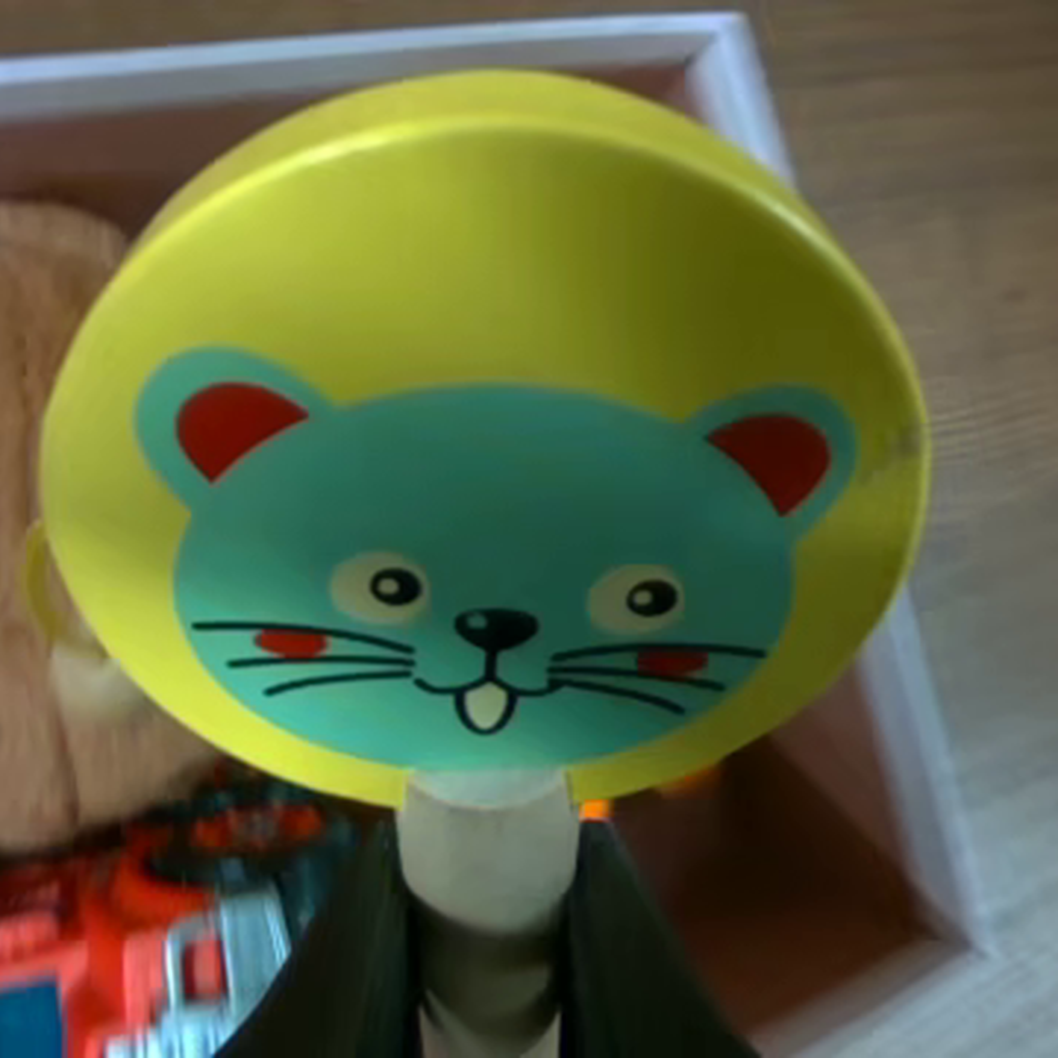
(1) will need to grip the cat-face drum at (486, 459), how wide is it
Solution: 6.2 cm
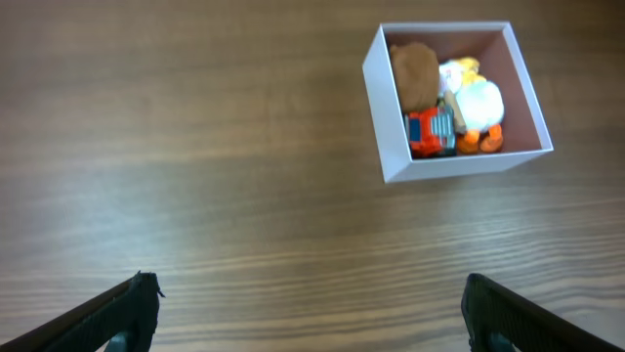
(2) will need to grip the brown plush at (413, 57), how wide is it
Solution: 5.5 cm
